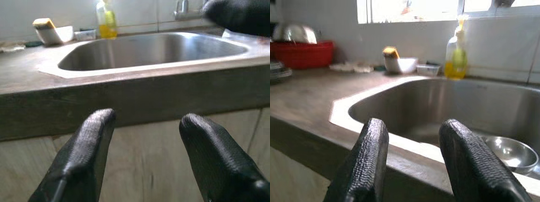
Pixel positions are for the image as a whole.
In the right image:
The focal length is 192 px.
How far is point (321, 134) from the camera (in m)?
0.270
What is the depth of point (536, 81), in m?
0.581
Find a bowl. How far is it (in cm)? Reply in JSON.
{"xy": [510, 152], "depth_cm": 51.2}
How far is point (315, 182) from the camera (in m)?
0.365
